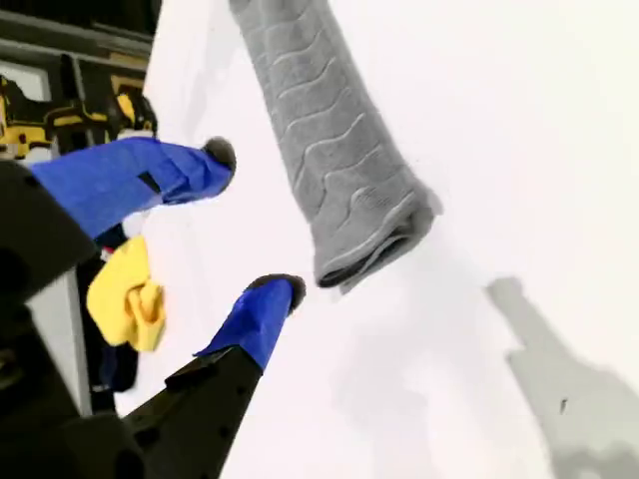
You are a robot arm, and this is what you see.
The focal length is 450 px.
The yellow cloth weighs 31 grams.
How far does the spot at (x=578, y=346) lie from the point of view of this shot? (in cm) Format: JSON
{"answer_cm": 19.1}
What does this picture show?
It shows a gripper with blue-covered fingers near a folded grey cloth on a white surface, with a yellow cloth and other items in the background.
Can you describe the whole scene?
A gripper with two blue-wrapped fingers reaches over a bright white surface towards a folded piece of grey fabric with wavy lines. A yellow cloth lies off to the left, near some dark items. In the upper left background there are yellow and black objects that look like power tools.
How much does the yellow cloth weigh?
The yellow cloth weighs 31 grams.
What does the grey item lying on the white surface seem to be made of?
It seems to be made of soft fabric with a wavy pattern of lines.
